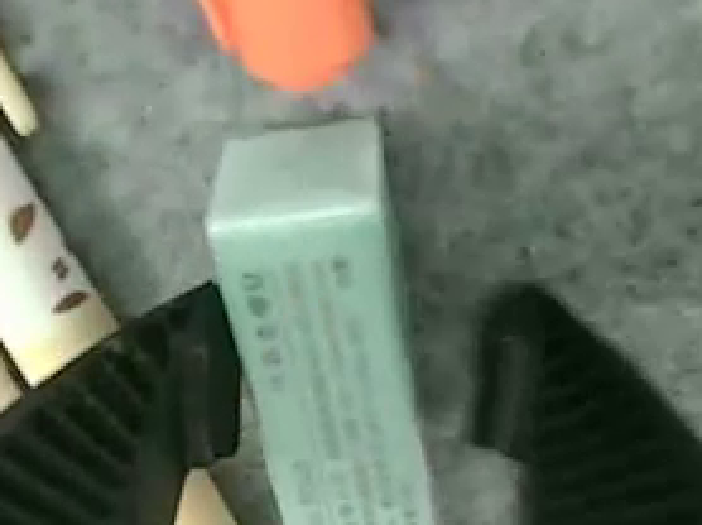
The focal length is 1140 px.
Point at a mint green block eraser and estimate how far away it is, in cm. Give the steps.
Position in the image: (299, 218)
Edge pixels: (256, 402), (411, 379)
Size in the image = sqrt((411 - 256)**2 + (402 - 379)**2) = 157 px
Physical size ~ 1.5 cm
Distance from the camera = focal length * physical size / size in the image = 1140 * 1.5 / 157 = 10.9 cm
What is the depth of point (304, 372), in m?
0.11
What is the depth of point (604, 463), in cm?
9.6
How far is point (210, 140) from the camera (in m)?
0.11
